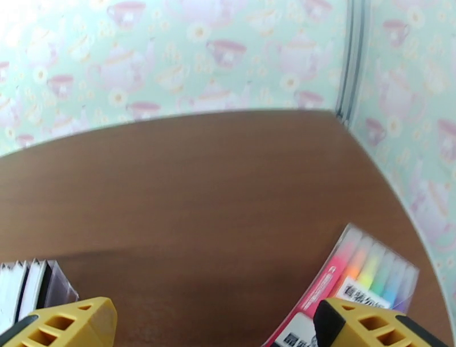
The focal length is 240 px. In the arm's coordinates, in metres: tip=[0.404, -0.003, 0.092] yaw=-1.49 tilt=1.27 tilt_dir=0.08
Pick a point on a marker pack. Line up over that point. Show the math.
Marker pack: at (357, 282)
Spot straight below the gripper: (229, 340)
Offset right in the picture ≈ 0.102 m
Offset up in the picture ≈ 0.030 m
Picture right, in the arm's axes = (cos(yaw), sin(yaw)) = (cos(-1.49), sin(-1.49)) = (0.081, -0.997)
Picture up, in the arm's axes = (-sin(yaw), cos(yaw)) = (0.997, 0.081)
Move = offset right × picture right + offset up × picture up = 0.102 × (0.081, -0.997) + 0.030 × (0.997, 0.081) = (0.038, -0.099) m
Goal = tip + move = (0.404, -0.003) + (0.038, -0.099) = (0.442, -0.102) m
Length of the move = √(0.038² + (-0.099)²) = 0.106 m
Lined up to begin with (within 0.02 m)? 0.106 ≥ 0.02, so no
